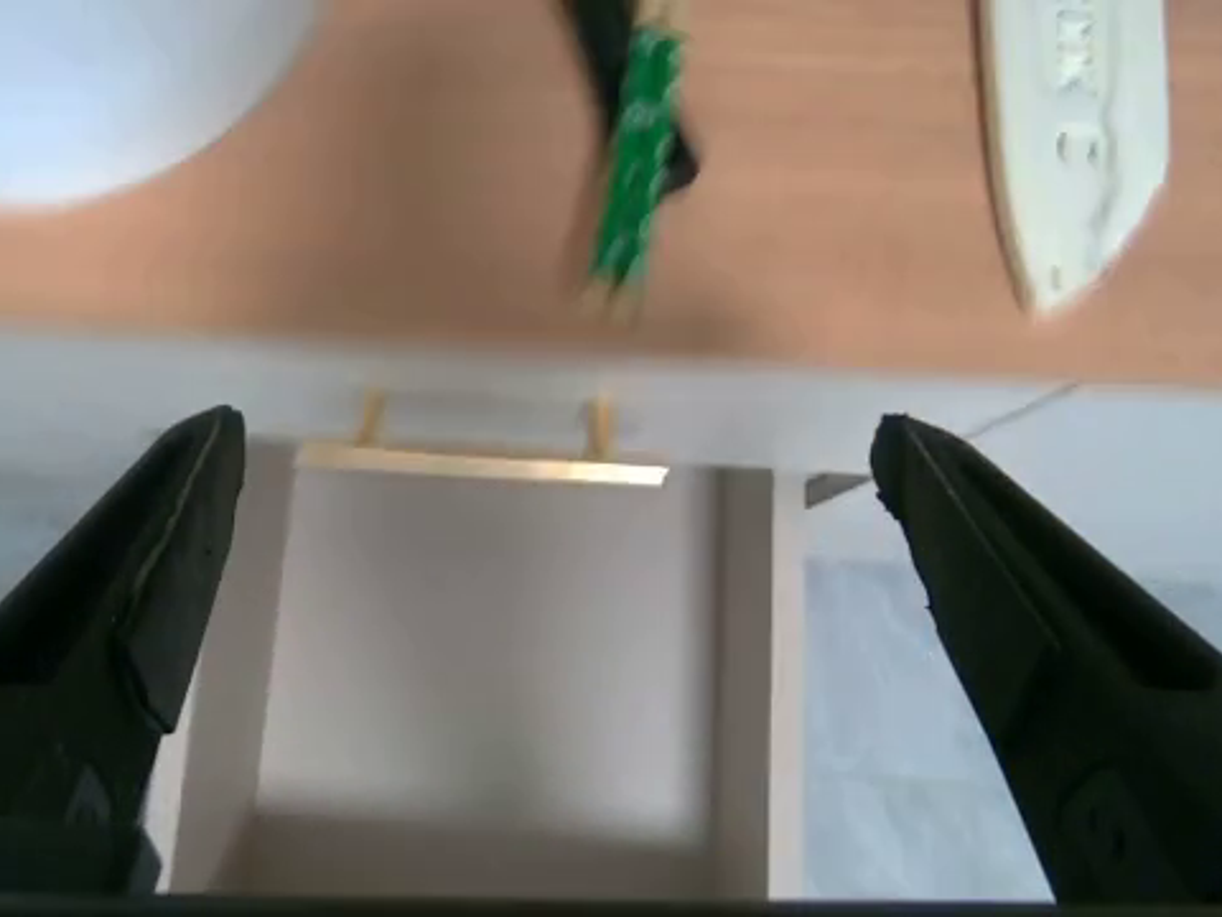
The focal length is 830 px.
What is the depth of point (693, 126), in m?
0.231
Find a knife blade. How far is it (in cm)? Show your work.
Pixel: (1080, 128)
Edges: (986, 160), (1166, 152)
Size in pixels = √((1166 − 986)² + (160 − 152)²) = 180 px
Real size ≈ 5.0 cm
Depth = focal length × real size / size in pixels = 830 × 5.0 / 180 = 23.1 cm
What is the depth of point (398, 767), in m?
0.573
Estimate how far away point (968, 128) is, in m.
0.231
